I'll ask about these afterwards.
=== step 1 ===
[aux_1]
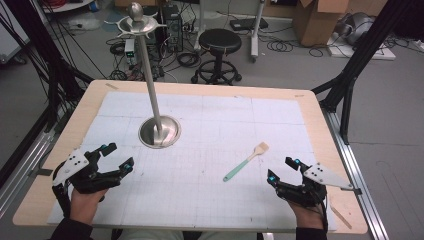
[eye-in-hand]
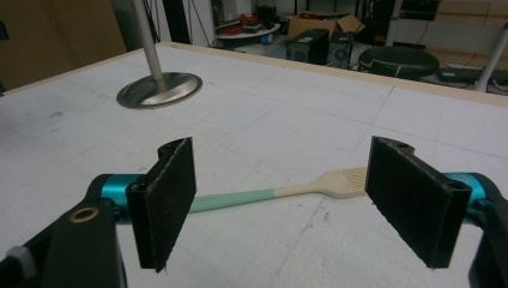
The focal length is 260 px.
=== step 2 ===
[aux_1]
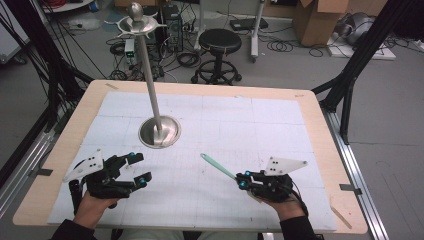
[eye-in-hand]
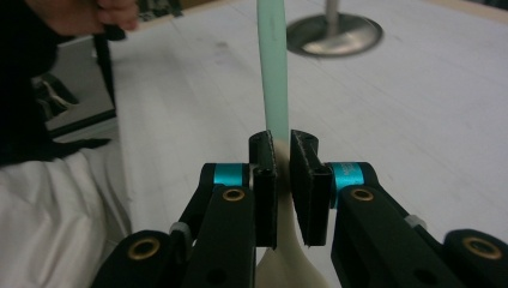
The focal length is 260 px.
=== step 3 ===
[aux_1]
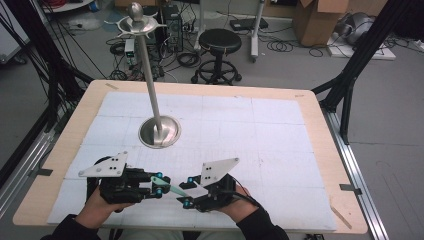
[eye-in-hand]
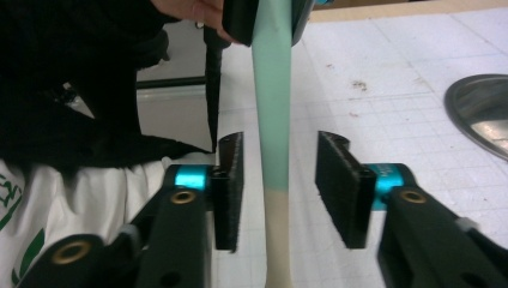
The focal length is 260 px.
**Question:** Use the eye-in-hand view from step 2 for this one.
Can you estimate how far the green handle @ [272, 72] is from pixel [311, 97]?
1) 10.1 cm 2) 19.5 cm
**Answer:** 2

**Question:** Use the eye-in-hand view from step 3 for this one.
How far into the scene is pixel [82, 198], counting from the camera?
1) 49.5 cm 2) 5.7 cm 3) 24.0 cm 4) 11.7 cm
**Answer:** 3

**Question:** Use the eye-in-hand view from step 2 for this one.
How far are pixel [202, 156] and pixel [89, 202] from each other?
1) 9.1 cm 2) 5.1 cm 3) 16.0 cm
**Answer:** 3

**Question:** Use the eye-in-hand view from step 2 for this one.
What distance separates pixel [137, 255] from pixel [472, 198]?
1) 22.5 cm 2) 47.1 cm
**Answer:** 1

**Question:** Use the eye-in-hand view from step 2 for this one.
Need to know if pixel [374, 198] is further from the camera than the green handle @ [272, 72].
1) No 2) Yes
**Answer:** 1

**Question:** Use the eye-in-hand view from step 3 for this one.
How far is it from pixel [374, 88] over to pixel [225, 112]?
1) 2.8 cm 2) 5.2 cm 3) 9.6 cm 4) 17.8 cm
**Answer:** 4

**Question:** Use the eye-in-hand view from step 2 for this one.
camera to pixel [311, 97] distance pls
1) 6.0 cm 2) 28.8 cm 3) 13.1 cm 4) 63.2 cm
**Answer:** 2

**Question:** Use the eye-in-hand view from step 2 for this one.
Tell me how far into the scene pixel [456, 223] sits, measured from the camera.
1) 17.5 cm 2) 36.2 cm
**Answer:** 1

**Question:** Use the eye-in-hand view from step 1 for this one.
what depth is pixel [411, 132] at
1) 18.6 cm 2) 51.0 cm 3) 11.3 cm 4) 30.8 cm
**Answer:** 4

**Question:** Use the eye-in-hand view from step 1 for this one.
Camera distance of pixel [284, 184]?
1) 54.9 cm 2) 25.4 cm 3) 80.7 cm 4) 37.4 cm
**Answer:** 2

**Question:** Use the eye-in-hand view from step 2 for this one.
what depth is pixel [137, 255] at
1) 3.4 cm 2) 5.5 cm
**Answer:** 2

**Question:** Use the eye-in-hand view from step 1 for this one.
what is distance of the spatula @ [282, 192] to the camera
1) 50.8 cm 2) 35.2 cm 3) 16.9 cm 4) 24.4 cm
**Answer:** 4

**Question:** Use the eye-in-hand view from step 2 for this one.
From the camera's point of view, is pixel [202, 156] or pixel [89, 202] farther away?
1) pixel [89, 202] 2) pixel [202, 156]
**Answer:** 1

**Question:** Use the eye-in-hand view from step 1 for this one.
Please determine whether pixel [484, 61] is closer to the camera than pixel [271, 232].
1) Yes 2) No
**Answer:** 2

